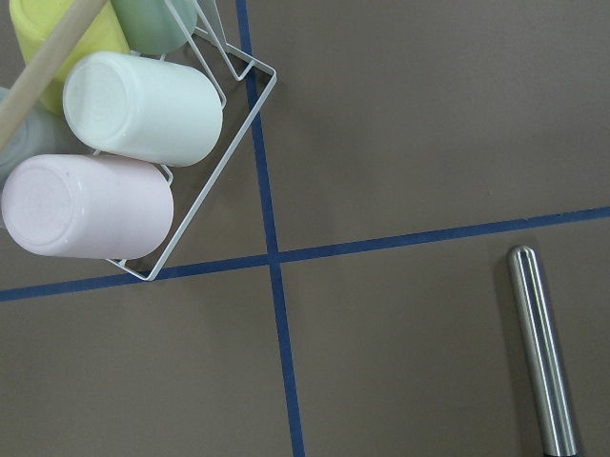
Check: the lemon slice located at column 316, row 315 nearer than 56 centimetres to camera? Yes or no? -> not found
Do you see a cup rack anywhere? Yes or no? -> yes
